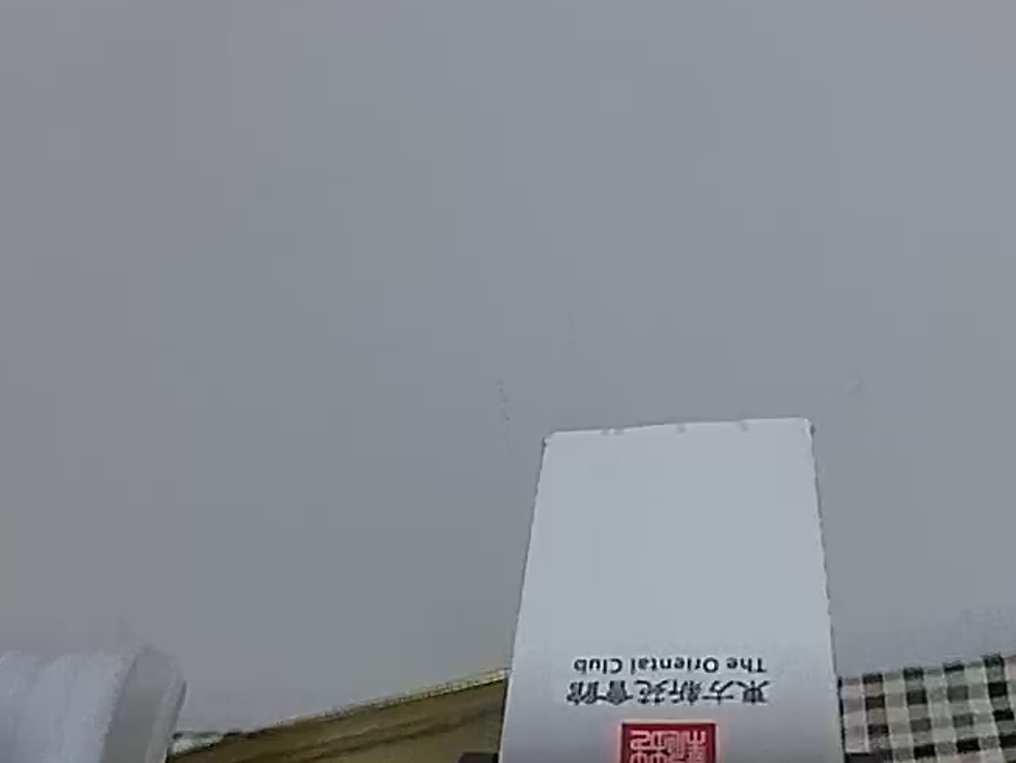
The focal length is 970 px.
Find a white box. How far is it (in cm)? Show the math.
Pixel: (666, 707)
Edges: (504, 707), (837, 701)
Size in pixels = √((837 − 504)² + (707 − 701)²) = 333 px
Actual size ≈ 4.0 cm
Depth = focal length × actual size ÷ size in pixels = 970 × 4.0 ÷ 333 = 11.7 cm
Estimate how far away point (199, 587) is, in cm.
31.5
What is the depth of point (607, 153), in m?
0.247
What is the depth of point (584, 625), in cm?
12.3
